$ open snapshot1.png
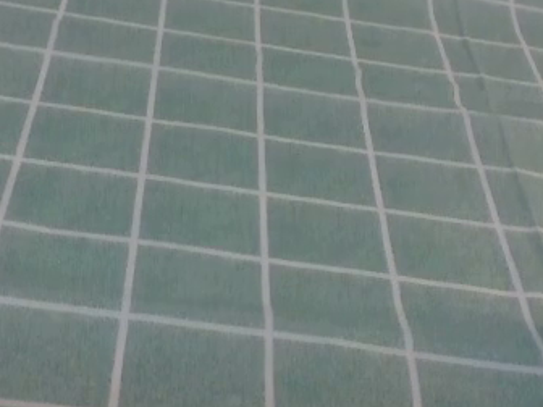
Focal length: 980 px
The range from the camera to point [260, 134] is 41.8 centimeters.
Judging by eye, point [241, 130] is 41.9 centimeters from the camera.
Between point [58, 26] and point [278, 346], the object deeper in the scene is point [58, 26].
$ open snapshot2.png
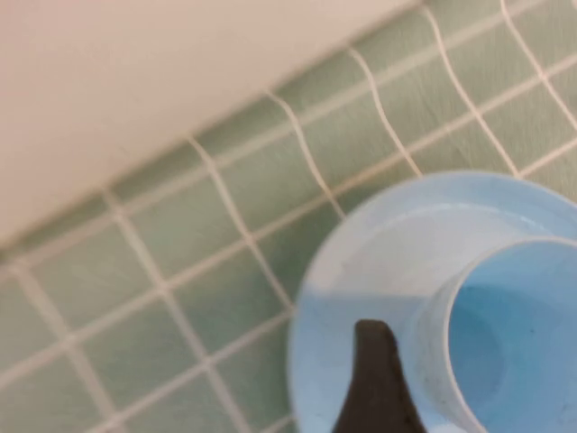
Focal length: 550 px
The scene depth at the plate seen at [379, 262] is 27.5 centimeters.
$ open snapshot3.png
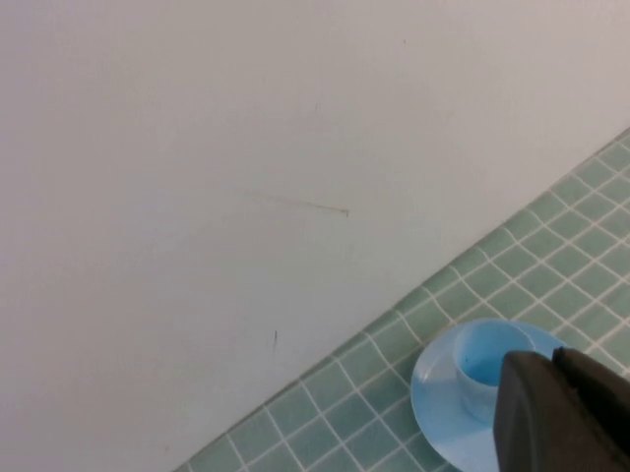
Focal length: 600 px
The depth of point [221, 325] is 55.5 centimeters.
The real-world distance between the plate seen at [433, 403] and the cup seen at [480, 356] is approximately 7.1 centimeters.
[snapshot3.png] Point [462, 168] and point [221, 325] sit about 31.4 centimeters from each other.
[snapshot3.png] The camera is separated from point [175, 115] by 41.8 centimeters.
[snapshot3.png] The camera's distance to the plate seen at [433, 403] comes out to 63.1 centimeters.
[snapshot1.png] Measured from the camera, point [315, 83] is 45.8 centimeters away.
